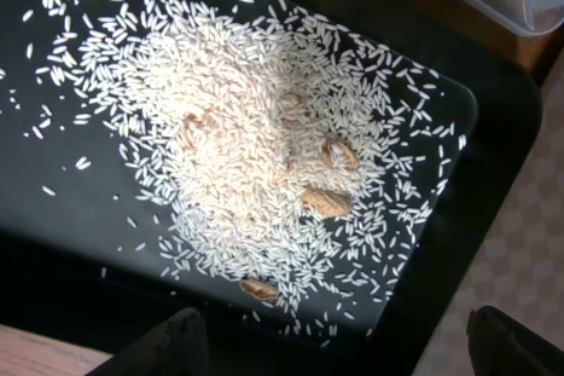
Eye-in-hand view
Input: Relative to the gripper, how far over to the left or right is the black tray @ 27,285? Give it in mm. Use a full sentence.
Output: Taken left-right from the claw, the black tray @ 27,285 is located 144 millimeters left.
